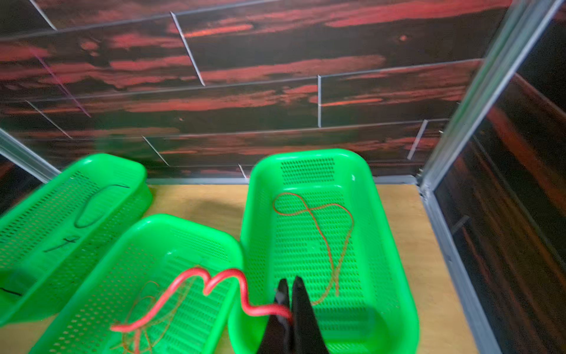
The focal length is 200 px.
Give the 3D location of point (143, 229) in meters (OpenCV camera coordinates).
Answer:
(-0.305, 0.109, 0.414)

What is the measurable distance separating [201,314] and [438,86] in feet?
1.959

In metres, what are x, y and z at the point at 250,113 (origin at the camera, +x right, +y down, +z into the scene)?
(-0.085, -0.125, 0.430)

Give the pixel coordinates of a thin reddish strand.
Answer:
[329, 248]

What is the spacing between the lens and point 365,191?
40.6cm

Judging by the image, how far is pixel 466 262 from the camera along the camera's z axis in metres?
0.404

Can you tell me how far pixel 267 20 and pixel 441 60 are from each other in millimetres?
294

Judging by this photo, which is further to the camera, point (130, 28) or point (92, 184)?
point (92, 184)

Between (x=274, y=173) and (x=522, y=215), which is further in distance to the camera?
(x=274, y=173)

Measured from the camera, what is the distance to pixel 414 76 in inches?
13.90

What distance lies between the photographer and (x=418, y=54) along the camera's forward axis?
12.91 inches

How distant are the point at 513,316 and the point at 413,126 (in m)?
0.338

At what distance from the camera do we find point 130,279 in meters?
0.406

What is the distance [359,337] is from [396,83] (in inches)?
16.42

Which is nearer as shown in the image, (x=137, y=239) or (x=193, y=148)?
(x=137, y=239)

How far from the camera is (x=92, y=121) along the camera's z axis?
0.493 metres

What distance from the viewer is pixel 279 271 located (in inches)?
15.97

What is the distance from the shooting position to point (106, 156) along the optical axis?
1.861 ft
